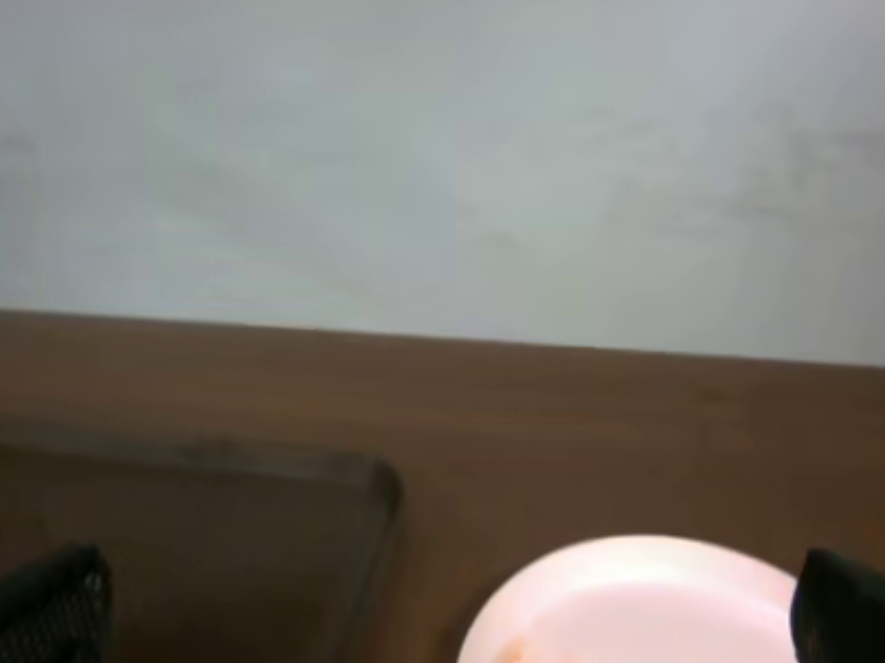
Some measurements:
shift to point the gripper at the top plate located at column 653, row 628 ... Right by 9.6cm, then down by 20.3cm.
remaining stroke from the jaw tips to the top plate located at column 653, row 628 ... 17.4cm.
